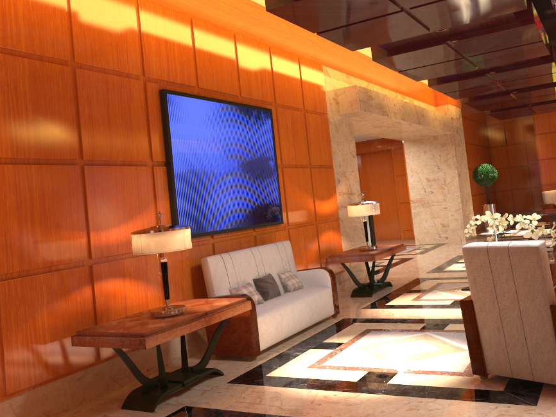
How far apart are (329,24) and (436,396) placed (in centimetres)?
403

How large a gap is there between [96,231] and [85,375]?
43.8 inches

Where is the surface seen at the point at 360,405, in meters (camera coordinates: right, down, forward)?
(0.54, 1.29, 3.81)

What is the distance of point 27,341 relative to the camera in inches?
161

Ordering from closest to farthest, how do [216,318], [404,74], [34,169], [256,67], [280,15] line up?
[34,169], [216,318], [280,15], [256,67], [404,74]

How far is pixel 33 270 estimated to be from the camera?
4177mm

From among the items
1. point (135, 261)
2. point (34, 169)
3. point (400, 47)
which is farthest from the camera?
point (400, 47)

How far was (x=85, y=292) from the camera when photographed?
178 inches

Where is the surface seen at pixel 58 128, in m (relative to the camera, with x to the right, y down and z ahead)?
(-1.70, -0.62, 4.42)

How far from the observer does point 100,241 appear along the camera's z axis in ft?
15.4

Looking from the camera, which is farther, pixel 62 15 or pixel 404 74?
pixel 404 74

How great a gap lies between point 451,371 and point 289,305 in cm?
191

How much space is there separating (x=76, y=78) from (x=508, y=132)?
723 inches

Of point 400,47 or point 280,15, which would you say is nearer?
point 280,15

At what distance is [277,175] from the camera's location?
7105 millimetres

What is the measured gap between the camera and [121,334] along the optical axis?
3.98 metres

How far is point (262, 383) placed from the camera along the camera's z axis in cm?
450

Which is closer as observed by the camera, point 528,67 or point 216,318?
point 216,318

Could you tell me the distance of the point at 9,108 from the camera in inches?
161

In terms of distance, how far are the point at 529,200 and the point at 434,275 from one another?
1258 centimetres

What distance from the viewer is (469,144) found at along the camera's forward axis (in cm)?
1736

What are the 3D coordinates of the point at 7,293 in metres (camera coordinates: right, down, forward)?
(-1.85, 0.57, 3.97)

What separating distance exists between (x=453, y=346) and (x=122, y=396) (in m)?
2.76
